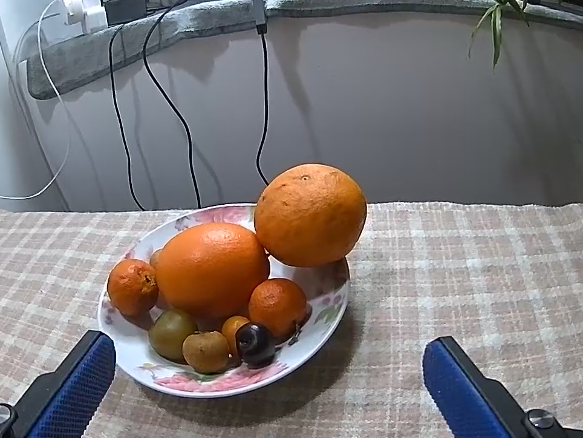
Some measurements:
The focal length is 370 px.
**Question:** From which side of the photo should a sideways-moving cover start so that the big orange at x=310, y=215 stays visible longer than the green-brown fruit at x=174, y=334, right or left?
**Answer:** left

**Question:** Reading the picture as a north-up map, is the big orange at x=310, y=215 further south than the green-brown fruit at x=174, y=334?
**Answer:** no

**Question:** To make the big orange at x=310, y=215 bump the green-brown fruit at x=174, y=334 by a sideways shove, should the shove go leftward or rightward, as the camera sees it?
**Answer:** leftward

